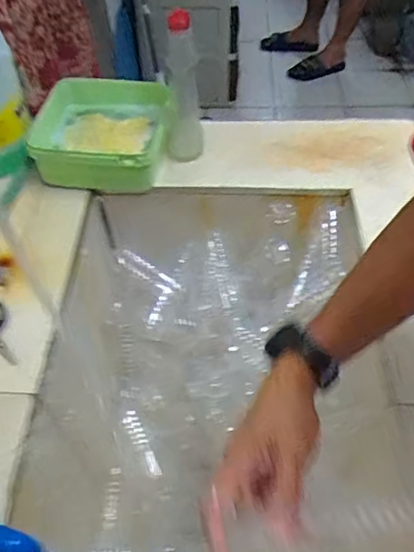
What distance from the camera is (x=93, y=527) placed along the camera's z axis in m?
0.798

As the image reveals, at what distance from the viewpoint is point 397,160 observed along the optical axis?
812 millimetres

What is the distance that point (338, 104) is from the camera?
7.888 ft

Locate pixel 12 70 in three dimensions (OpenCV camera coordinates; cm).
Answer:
(-30.9, -32.6, 82.1)

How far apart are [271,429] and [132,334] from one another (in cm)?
49.9

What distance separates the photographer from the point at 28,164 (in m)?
0.794

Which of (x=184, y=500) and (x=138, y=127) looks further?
(x=138, y=127)

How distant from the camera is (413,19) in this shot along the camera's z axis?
8.287ft

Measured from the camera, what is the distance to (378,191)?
2.561 feet

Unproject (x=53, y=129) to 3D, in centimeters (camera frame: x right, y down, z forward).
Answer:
(-25.4, -24.4, 86.3)

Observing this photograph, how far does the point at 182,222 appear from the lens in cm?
80.7

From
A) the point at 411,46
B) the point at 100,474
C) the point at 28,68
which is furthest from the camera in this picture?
the point at 411,46

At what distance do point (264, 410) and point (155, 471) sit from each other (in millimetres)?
430

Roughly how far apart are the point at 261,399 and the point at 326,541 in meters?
0.118

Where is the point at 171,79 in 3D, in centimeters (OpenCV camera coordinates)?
(-5.2, -28.9, 76.7)

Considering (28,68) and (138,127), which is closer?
(138,127)

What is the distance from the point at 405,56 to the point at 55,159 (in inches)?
89.65

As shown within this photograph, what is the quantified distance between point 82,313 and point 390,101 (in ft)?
6.958

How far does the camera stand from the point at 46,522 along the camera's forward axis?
768mm

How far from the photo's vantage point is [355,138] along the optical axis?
2.824 feet

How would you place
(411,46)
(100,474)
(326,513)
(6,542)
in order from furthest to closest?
(411,46)
(100,474)
(6,542)
(326,513)

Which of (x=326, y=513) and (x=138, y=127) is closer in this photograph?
(x=326, y=513)
